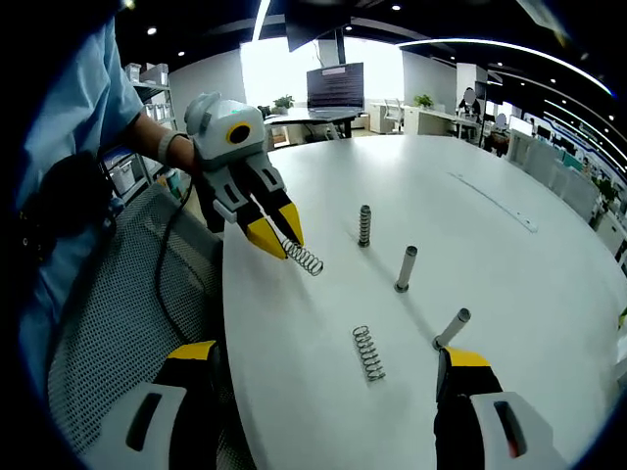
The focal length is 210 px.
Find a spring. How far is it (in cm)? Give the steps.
Position in the image: (301, 255)
Opposite edges: (282, 240), (321, 271)
Size in pixels = sqrt((321 - 282)^2 + (271 - 240)^2) = 50 px
True size ≈ 5.2 cm
Distance = focal length * true size / size in pixels = 210 * 5.2 / 50 = 21.8 cm
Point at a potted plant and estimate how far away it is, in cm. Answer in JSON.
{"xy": [421, 100], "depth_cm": 294.8}
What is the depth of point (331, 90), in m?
0.79
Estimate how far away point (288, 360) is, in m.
0.17
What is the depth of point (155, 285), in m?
0.18
